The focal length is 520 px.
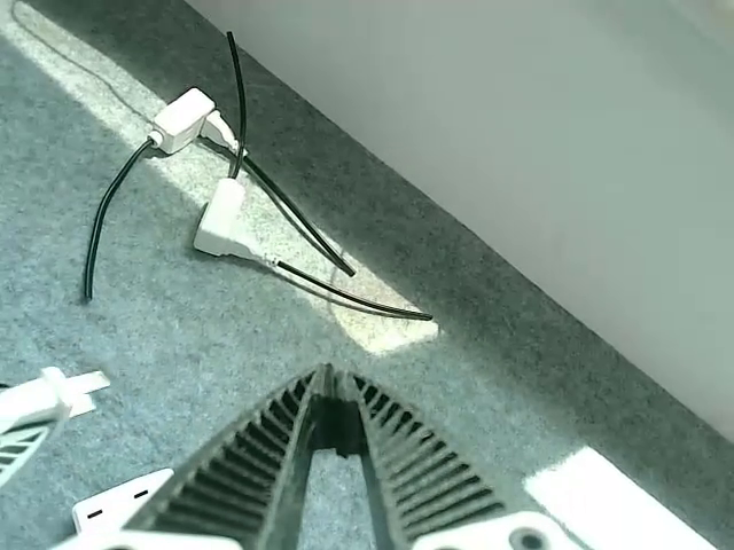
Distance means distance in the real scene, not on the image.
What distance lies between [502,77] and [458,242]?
14.6 centimetres

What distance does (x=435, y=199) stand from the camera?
1.528 feet

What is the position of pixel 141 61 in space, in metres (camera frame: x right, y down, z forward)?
(-0.193, -0.174, 0.421)

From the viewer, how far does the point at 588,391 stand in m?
0.434

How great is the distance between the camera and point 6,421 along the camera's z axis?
136 mm

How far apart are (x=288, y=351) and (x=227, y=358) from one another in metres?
0.040

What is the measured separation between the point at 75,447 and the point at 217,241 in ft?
0.479

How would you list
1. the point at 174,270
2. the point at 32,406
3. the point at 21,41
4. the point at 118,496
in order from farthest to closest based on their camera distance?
the point at 21,41, the point at 174,270, the point at 118,496, the point at 32,406

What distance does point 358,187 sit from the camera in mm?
444

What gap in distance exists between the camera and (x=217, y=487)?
0.086 metres

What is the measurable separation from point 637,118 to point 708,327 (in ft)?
0.591

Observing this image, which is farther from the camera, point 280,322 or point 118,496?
point 280,322

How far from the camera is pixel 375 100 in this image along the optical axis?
0.430 meters

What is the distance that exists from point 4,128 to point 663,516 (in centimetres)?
56.0

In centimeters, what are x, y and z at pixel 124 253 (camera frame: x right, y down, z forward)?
(-16.9, -1.5, 34.3)

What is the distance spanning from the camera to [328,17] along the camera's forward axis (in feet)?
1.329

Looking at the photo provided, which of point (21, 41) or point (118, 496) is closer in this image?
point (118, 496)

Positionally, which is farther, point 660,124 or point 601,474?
point 601,474

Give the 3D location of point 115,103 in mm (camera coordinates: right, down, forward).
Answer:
(-201, -131, 394)

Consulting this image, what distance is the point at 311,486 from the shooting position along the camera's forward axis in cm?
31.9

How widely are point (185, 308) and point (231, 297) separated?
0.030 meters

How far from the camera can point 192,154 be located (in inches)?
15.67

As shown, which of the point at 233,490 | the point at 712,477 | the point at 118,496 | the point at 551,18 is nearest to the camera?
the point at 233,490
